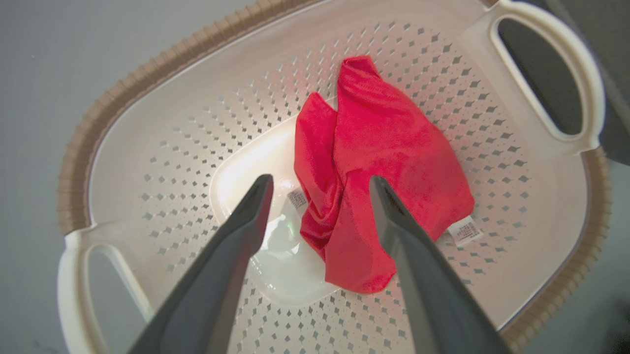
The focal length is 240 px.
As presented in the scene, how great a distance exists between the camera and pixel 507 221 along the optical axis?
0.21m

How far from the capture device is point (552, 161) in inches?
6.94

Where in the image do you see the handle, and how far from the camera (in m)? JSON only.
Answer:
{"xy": [546, 74], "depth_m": 0.158}

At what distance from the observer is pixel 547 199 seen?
18.2cm

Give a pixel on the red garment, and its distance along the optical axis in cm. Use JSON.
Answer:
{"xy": [393, 157], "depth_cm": 22.1}

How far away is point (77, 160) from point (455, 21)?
0.25 m

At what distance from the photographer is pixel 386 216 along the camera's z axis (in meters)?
0.08

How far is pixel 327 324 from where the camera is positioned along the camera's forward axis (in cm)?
22.6

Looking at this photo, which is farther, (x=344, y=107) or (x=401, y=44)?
(x=344, y=107)

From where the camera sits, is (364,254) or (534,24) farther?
(364,254)

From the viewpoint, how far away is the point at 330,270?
0.23m

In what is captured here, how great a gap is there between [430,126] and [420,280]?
212 millimetres

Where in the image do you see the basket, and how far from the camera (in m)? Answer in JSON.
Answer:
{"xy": [147, 162], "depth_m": 0.146}

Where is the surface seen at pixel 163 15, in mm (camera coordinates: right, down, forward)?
(-185, -189, 285)

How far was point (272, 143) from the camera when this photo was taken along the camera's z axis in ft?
0.87

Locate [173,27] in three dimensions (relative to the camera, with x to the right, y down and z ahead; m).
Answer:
(-0.172, -0.173, 0.284)

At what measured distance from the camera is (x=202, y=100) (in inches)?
6.10

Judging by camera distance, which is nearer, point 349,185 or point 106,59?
point 349,185

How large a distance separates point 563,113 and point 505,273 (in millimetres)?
122

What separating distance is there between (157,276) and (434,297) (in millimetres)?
151
